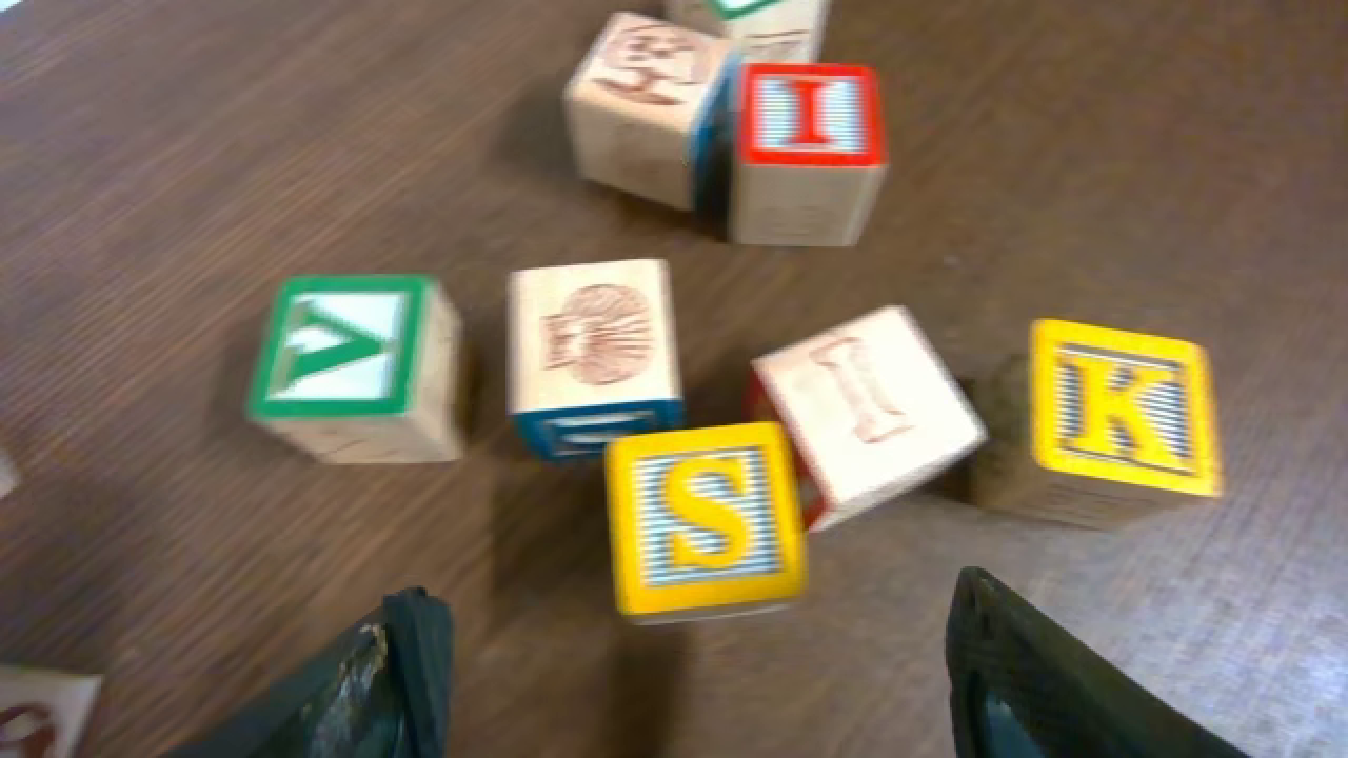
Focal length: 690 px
A grasp on the yellow cube seen at (704, 508) requires a jaw opening of about 3 cm.
In camera coordinates, the yellow cube seen at (704, 508) has a depth of 12 cm.
The distance between the lens and the green-faced cube seen at (359, 382) is 13 cm.
